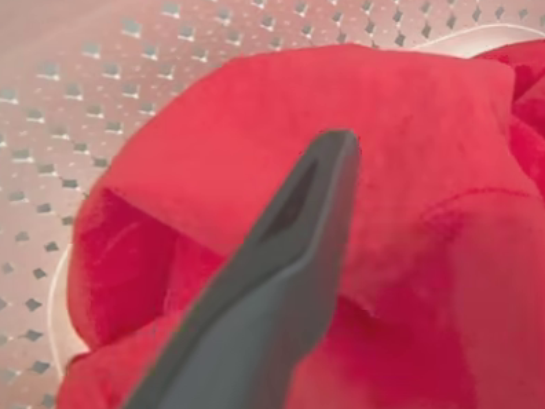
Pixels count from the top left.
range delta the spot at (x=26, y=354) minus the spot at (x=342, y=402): 13.4 cm
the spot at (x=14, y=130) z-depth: 23.9 cm
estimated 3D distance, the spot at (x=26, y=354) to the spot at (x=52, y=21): 12.7 cm
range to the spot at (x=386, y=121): 15.4 cm
